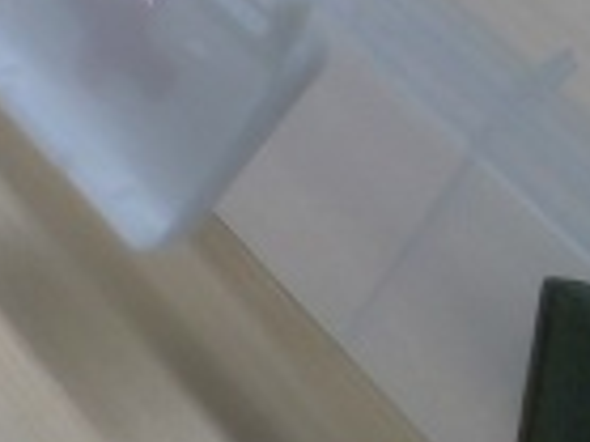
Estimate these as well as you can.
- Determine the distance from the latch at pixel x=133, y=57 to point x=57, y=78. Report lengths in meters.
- 0.017 meters
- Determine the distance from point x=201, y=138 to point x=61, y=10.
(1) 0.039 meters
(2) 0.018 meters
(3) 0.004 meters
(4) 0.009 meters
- (1) 0.039 meters
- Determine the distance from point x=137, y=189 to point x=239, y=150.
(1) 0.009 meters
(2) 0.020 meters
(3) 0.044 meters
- (2) 0.020 meters
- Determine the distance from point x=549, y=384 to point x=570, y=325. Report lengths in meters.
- 0.007 meters
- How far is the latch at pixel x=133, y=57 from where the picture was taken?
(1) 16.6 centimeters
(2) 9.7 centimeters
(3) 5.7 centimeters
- (1) 16.6 centimeters
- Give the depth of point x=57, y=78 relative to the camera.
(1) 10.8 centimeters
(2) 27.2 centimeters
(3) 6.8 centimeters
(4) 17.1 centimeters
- (4) 17.1 centimeters
